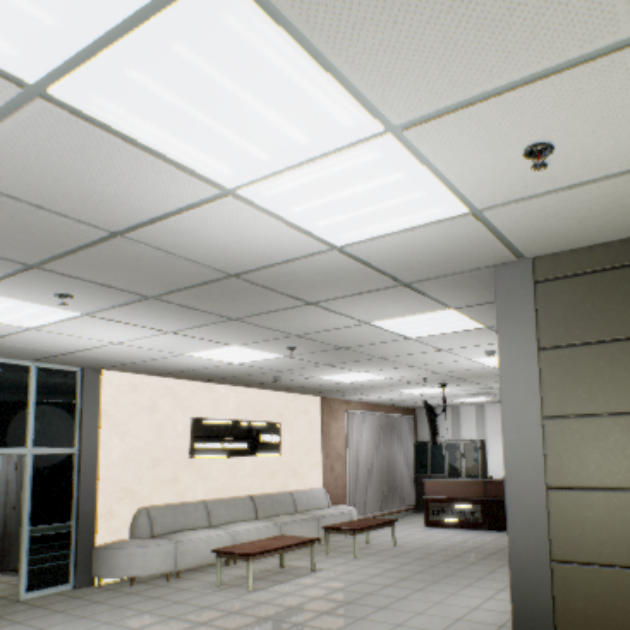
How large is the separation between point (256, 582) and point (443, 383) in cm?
545

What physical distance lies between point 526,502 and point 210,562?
263 inches

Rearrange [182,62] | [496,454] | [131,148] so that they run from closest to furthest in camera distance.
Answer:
[182,62]
[131,148]
[496,454]

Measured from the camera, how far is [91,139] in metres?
2.67

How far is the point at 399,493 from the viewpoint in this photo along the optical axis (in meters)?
15.5

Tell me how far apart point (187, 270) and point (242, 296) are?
753mm

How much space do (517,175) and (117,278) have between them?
312 centimetres

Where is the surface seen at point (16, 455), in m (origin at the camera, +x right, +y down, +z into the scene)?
(-5.25, 2.57, 10.03)

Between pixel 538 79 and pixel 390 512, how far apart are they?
14.6m

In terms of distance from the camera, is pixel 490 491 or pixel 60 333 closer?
pixel 60 333

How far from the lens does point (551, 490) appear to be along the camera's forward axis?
3.58 meters

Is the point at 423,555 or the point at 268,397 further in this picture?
the point at 268,397

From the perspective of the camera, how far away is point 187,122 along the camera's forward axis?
2.52 meters

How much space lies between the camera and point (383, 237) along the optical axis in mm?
3708

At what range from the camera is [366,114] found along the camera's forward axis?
2423 millimetres

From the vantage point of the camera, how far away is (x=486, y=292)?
488cm

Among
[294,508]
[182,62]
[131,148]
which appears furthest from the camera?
[294,508]

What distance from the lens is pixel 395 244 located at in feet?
12.5

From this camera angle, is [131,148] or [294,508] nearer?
[131,148]

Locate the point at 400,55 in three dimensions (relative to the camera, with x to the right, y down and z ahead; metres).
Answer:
(0.32, -0.91, 2.09)

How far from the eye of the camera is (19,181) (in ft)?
10.0

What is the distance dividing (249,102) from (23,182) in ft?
4.65

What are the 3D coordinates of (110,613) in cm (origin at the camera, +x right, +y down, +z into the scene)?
(-249, 369, 656)
